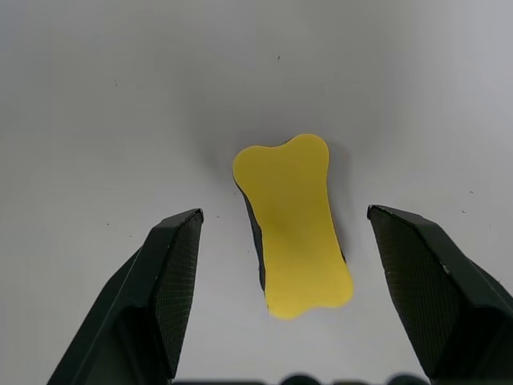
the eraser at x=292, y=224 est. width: 1.2 inches
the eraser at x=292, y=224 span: 2.6 inches
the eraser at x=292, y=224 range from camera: 4.7 inches
